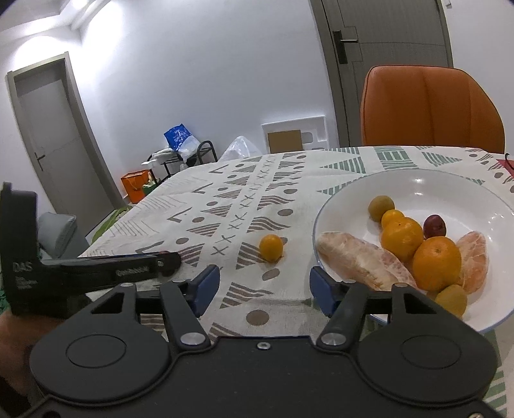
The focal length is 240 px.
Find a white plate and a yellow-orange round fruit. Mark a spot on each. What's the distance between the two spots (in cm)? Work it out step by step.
White plate: pixel (421, 193), depth ≈ 22.4 cm
Yellow-orange round fruit: pixel (270, 246), depth ≈ 22.8 cm
Offset in the image plane ≈ 17.7 cm
Depth offset = 22.8 - 22.4 = 0.4 cm
Straight-line distance = sqrt(offset in the image plane^2 + depth offset^2) = sqrt(17.7^2 + 0.4^2) = 17.7 cm
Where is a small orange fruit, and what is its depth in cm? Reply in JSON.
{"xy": [436, 261], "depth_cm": 13.4}
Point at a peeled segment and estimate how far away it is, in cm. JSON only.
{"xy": [352, 257], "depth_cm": 16.4}
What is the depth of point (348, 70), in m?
1.28
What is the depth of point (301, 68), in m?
1.37
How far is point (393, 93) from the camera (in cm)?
51.6
